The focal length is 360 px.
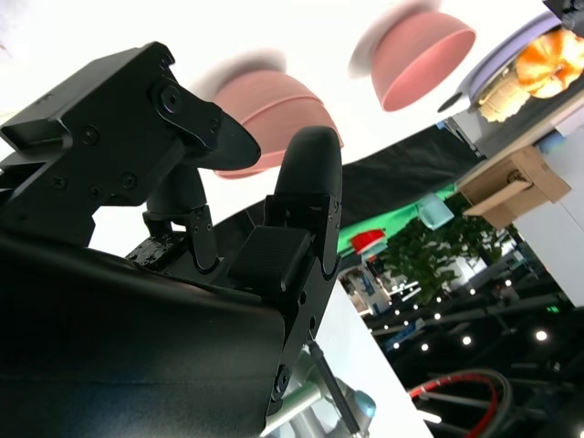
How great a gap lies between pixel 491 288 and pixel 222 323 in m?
5.638

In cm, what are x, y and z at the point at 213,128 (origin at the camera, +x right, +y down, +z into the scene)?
(-2.2, -2.5, 9.7)

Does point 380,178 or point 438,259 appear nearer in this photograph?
point 380,178

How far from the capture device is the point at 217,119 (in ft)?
0.326

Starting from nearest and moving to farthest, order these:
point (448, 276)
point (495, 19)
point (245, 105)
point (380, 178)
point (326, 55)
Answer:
point (245, 105) → point (326, 55) → point (495, 19) → point (380, 178) → point (448, 276)

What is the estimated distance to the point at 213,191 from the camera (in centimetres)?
48.9

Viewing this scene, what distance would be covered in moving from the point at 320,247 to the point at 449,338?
577.6cm

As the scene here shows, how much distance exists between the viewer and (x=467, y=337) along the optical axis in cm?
500.9

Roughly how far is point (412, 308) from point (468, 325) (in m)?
0.816

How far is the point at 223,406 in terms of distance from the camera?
0.248 feet

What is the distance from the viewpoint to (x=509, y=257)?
482.2 centimetres

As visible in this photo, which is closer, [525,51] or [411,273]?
[525,51]

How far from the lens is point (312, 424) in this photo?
133.9 centimetres

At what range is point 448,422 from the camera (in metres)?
4.485

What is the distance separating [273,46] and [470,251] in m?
4.511

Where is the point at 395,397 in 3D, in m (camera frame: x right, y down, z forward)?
(0.544, 0.947, 1.924)

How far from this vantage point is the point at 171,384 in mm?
63

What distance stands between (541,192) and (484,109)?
150.4cm

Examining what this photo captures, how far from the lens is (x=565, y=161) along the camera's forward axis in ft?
6.273

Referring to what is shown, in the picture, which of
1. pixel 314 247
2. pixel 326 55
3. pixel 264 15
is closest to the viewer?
pixel 314 247

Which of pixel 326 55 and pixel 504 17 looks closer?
pixel 326 55

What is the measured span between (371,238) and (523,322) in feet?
15.544

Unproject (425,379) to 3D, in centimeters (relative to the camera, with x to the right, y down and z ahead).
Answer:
(192.9, 231.7, 525.3)
